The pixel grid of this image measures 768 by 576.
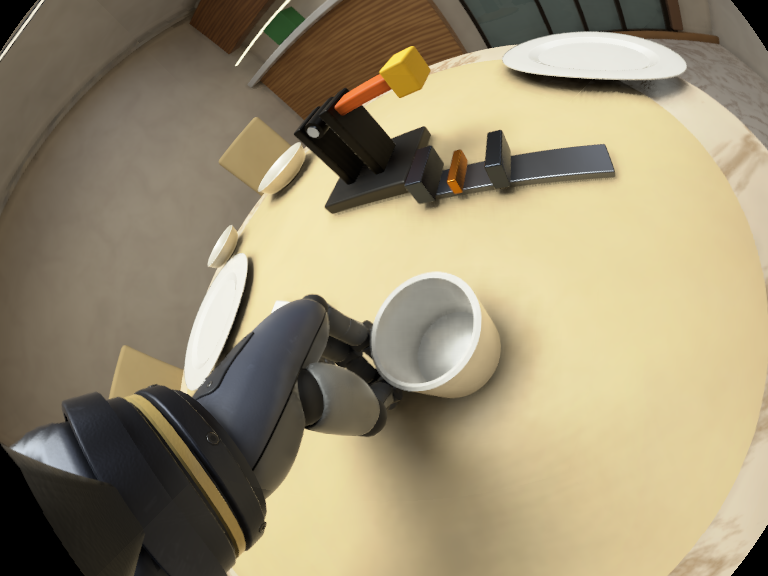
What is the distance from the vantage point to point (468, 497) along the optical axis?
129 mm

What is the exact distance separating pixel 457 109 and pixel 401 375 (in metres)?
0.380

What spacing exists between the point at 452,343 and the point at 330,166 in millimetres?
281

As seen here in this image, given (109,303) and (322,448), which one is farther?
(109,303)

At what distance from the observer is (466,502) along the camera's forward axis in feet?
0.420

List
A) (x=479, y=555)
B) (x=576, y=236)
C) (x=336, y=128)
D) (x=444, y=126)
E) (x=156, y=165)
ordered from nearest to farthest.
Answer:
(x=479, y=555) < (x=576, y=236) < (x=336, y=128) < (x=444, y=126) < (x=156, y=165)

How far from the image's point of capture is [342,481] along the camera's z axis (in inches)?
7.29

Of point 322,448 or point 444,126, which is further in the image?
point 444,126

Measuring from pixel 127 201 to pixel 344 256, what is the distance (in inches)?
112.53

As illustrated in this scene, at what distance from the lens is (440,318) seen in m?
0.200

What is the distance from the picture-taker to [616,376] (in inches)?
4.36

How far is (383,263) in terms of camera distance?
0.276 metres

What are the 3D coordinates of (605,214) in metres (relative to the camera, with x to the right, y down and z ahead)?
(0.167, -0.055, 0.152)

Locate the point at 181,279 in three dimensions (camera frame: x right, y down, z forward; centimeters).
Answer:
(-201.0, -8.4, 217.9)

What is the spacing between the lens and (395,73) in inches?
7.59

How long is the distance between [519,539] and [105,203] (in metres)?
3.163

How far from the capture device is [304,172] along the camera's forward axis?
0.612 m

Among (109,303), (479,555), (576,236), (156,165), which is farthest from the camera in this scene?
(156,165)

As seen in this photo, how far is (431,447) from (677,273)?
0.677 ft

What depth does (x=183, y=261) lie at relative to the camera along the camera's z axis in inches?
86.25

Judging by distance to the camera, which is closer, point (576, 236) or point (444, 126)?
point (576, 236)

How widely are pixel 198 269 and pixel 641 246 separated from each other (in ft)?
9.900

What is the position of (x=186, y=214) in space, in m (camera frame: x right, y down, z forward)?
(-2.004, -0.746, 2.182)
